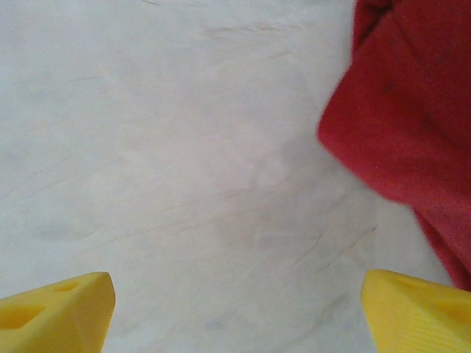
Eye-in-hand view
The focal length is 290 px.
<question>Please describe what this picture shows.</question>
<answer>The picture shows a pale, marble-like surface with a red cloth at the right side and the two yellow fingers of a gripper at the lower corners.</answer>
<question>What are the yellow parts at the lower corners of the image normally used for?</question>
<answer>They are gripper fingers, which are normally used for grasping and holding objects.</answer>
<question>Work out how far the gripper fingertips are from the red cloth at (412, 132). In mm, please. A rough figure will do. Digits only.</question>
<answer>77</answer>
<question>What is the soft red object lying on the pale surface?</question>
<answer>A piece of cloth</answer>
